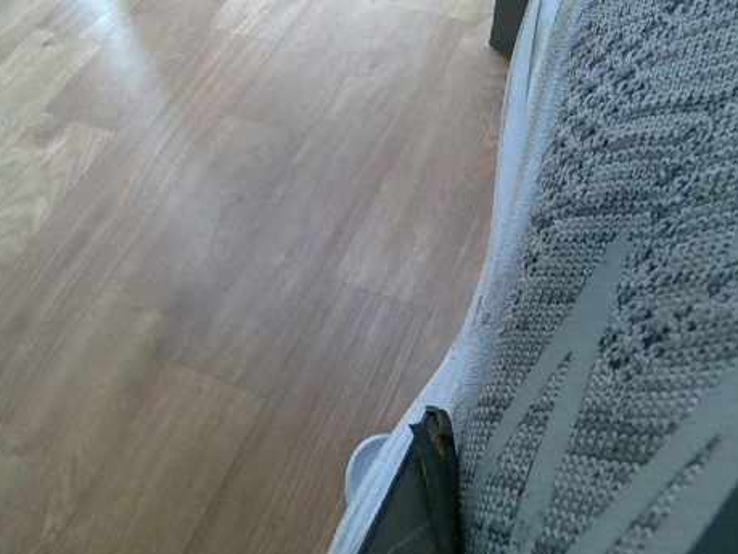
distance the grey sneaker at pixel (658, 219) to pixel (82, 281)	0.662 meters
pixel (267, 47) camera range	0.816 meters
the grey sneaker at pixel (658, 219) depth (from camera)	0.076 meters
pixel (36, 464) range from camera	0.564 meters
